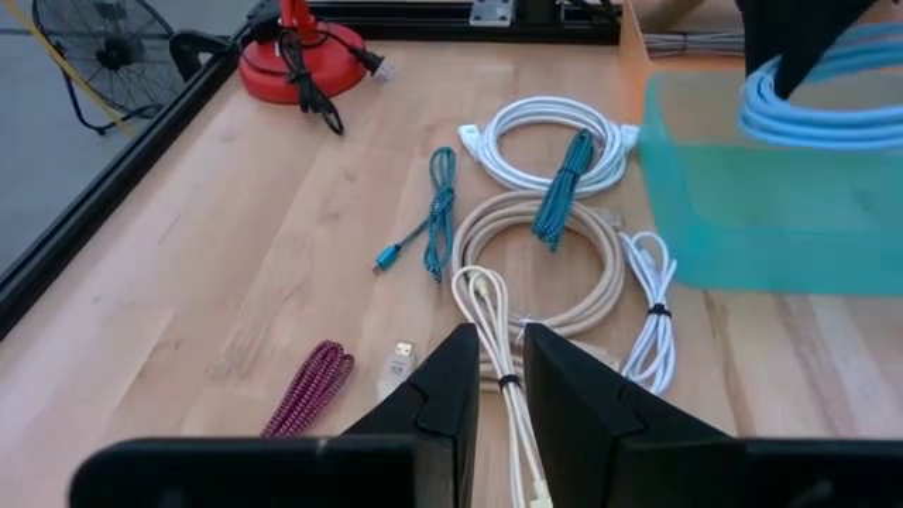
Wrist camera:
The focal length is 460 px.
The teal bin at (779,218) sits on which side of the fingers, left or right? Tell me briefly.

Right for the teal bin.

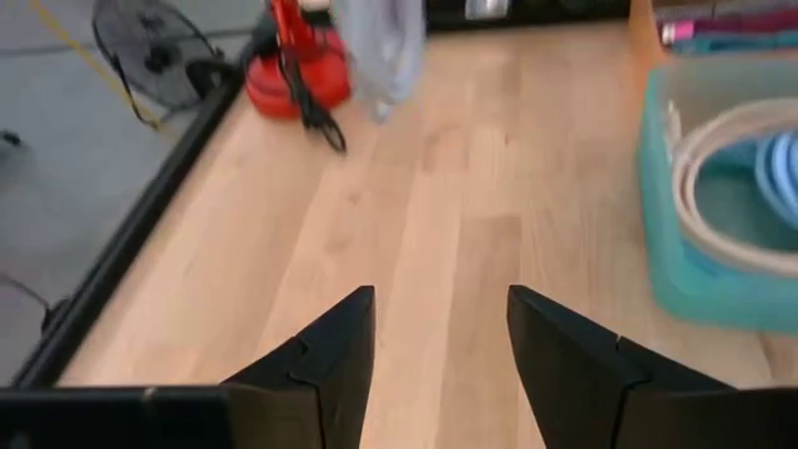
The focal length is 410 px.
The teal bin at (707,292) sits on which side of the fingers, left or right? Tell me briefly.

Right for the teal bin.

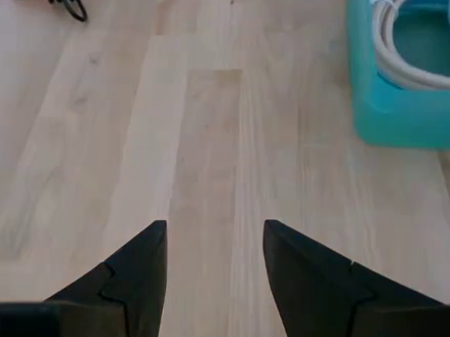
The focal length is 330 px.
The teal bin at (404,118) sits on which side of the fingers, left or right? Tell me briefly.

Right for the teal bin.

